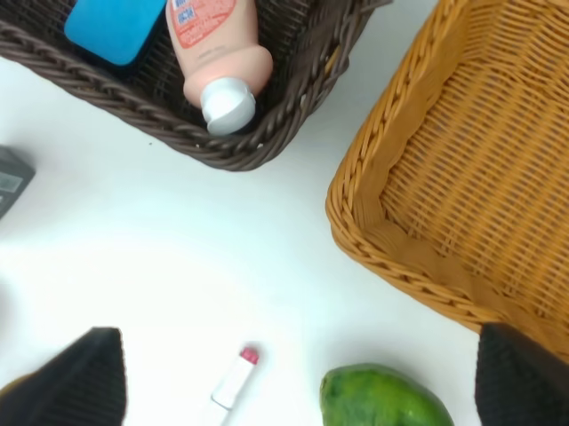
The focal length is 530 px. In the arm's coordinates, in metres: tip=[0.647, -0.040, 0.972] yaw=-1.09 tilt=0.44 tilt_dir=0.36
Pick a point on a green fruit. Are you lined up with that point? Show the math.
Green fruit: pixel (384, 400)
Spot straight below the gripper: (270, 279)
Gap right in the image ≈ 0.060 m
Gap up in the image ≈ -0.063 m
Image right, in the arm's axes = (cos(yaw), sin(yaw)) = (cos(-1.09), sin(-1.09)) = (0.462, -0.887)
Image up, in the arm's axes = (-sin(yaw), cos(yaw)) = (0.887, 0.462)
Move = gap right × image right + gap up × image up = 0.060 × (0.462, -0.887) + (-0.063) × (0.887, 0.462) = (-0.028, -0.082) m
New position = tip + move = (0.647, -0.040) + (-0.028, -0.082) = (0.619, -0.122) m
Length of the move = √((-0.028)² + (-0.082)²) = 0.087 m
Lined up (within 0.02 m)? 0.087 ≥ 0.02, so no
